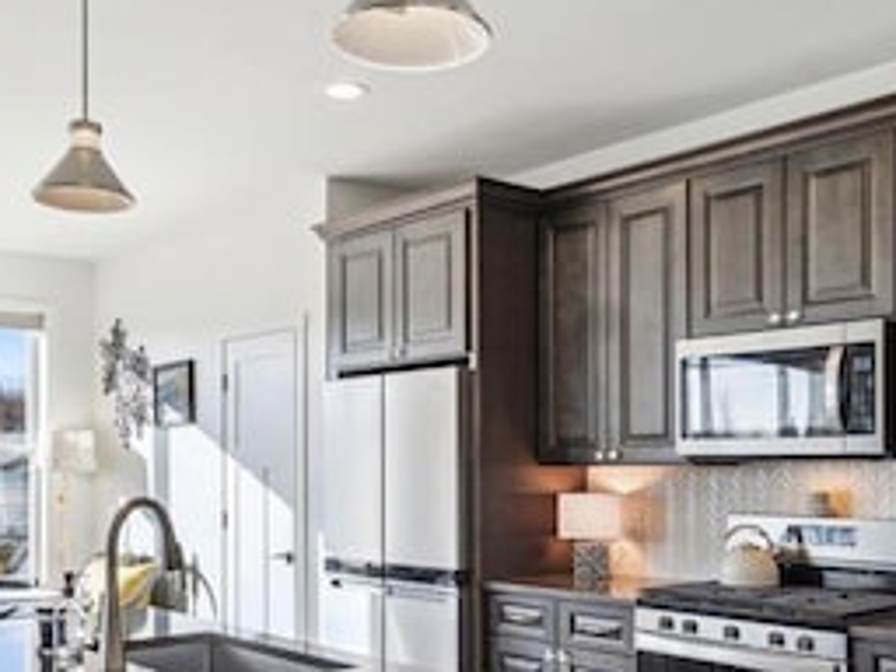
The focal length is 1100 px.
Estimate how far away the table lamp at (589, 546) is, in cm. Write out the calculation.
Edges: (589, 491), (589, 589)
Actual size ≈ 40.0 cm
Size in the image = 589 - 491 = 98 px
Depth = focal length × actual size / size in the image = 1100 × 40.0 / 98 = 449.0 cm
